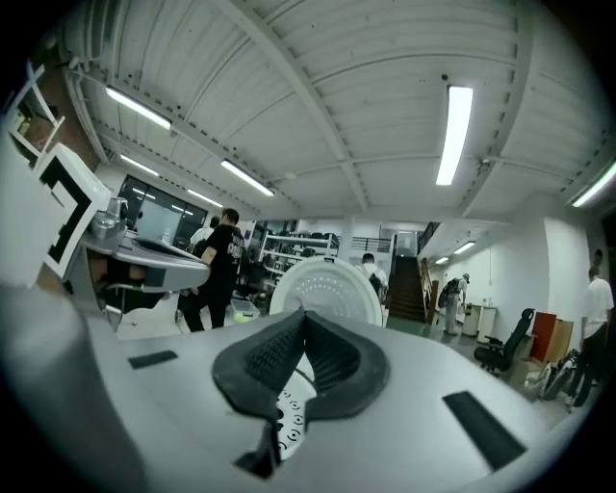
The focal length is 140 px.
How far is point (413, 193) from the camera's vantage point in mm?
2269

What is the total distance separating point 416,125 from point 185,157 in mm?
4224

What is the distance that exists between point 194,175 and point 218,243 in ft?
11.558

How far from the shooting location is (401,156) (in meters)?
1.582

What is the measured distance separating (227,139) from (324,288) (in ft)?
9.085

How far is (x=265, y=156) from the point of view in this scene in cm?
229.2

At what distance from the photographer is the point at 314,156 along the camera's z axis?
6.910 ft

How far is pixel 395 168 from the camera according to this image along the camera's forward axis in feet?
6.167

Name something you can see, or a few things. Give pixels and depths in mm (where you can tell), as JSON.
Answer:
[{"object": "tray", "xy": [289, 424]}, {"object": "lid", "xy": [324, 284], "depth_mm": 319}]

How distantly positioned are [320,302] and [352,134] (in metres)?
2.003

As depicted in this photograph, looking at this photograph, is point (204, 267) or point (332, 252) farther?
point (332, 252)

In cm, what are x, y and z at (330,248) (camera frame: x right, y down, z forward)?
(47.5, 17.5, 293.7)

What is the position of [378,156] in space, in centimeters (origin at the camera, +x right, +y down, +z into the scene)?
(99.5, -117.0, 174.6)

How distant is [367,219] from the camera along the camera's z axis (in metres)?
3.145

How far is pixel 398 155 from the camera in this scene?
1.597 meters

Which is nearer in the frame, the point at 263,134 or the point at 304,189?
the point at 263,134

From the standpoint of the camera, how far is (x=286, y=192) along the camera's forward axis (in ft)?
11.177

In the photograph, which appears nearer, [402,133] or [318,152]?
[402,133]
